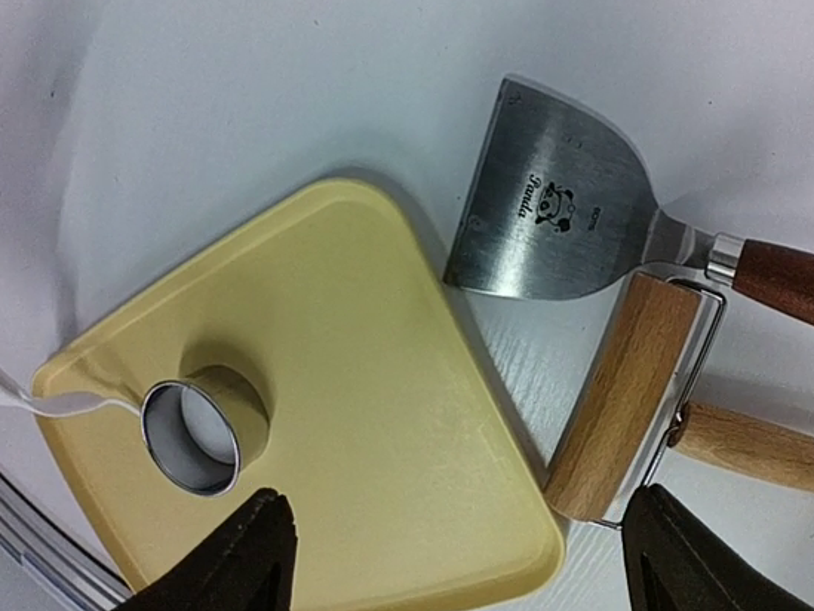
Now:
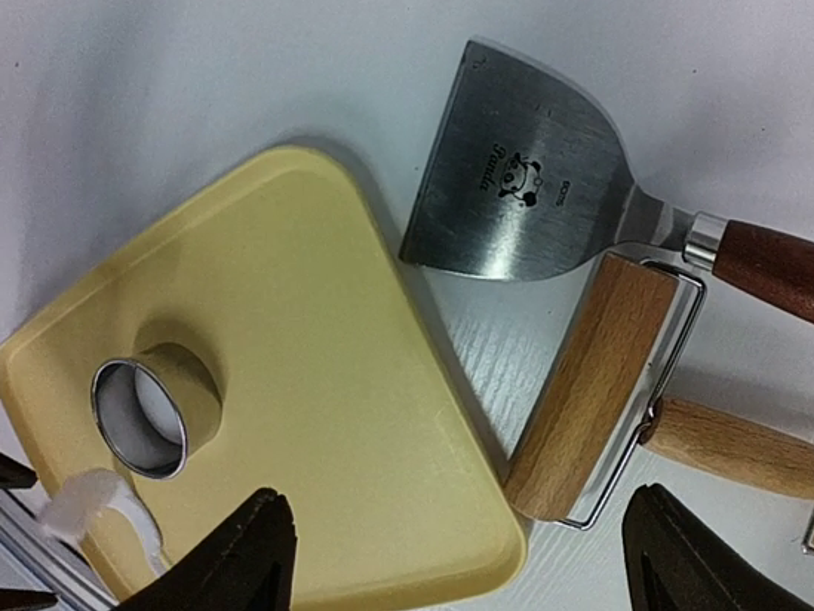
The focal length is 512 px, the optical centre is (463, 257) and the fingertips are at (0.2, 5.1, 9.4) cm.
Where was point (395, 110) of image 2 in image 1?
[433, 142]
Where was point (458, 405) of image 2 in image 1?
[502, 417]
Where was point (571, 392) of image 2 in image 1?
[607, 400]
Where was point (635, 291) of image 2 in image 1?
[663, 306]
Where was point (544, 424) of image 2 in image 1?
[583, 431]
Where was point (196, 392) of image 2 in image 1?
[245, 412]
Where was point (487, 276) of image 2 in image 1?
[525, 296]
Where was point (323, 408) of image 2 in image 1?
[371, 424]
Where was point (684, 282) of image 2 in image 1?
[706, 297]
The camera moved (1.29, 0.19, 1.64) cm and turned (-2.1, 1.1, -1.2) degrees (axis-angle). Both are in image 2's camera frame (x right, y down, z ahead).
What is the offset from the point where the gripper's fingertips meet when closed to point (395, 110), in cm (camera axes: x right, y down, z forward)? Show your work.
Same point in image 1: (433, 142)
Lens distortion: too large to triangulate
Estimated depth ≈ 19.6 cm
Right of the camera ≈ -2.7 cm
Down from the camera ≈ -5.8 cm
Offset = (right, down, depth) − fingertips = (-2.7, -5.8, 19.6) − (0.2, 5.1, 9.4) = (-2.9, -10.9, 10.2) cm
Between the fingers? no
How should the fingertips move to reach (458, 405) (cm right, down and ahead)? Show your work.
Same point in image 1: (502, 417)
Lens distortion: small
Corrected for the turn = (502, 417) rotated by (2.1, -1.1, 1.2) degrees = (489, 397)
Disparity in x = 489 − 458 = 31 px
Pixels from centre = 489 − 463 = 26 px
Depth = (focal length × move right − pixels from centre × move ahead) ÷ disparity = (512 × 1.29 − 26 × 1.64) ÷ 31 = (660.48 − 42.64) ÷ 31 = 617.84 ÷ 31 = 19.9 cm
Right of the camera = (x − centre x) × depth ÷ focal length = (458 − 463) × 19.9 ÷ 512 = -0.2 cm
Down from the camera = (y − centre y) × depth ÷ focal length = (405 − 257) × 19.9 ÷ 512 = 5.8 cm
Offset = (right, down, depth) − fingertips = (-0.2, 5.8, 19.9) − (0.2, 5.1, 9.4) = (-0.4, 0.7, 10.5) cm
Between the fingers? no
